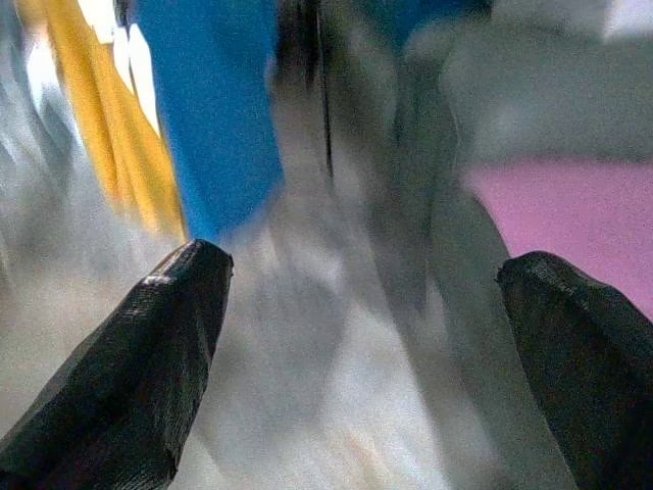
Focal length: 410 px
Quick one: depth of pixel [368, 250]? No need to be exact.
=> 1044 mm
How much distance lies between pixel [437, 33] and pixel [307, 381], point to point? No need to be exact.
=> 723 mm
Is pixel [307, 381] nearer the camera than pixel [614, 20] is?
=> Nope
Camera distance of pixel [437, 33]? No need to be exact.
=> 775 mm
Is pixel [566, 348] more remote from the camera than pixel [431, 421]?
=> Nope
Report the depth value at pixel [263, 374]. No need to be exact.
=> 831 mm
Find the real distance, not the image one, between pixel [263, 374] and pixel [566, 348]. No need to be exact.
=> 815 mm
